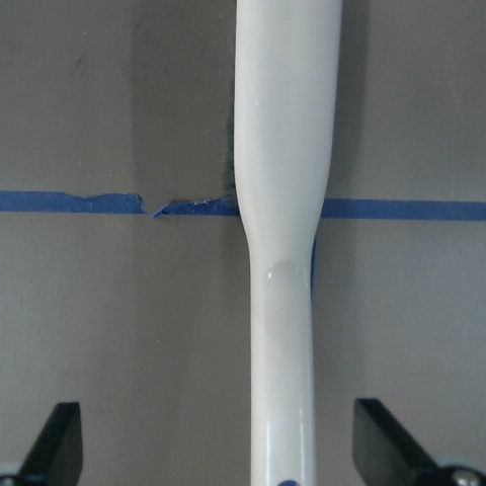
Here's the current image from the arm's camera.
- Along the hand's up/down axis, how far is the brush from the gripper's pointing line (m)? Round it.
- up: 0.13m
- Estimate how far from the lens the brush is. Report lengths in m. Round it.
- 0.17m
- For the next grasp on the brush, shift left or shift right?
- right
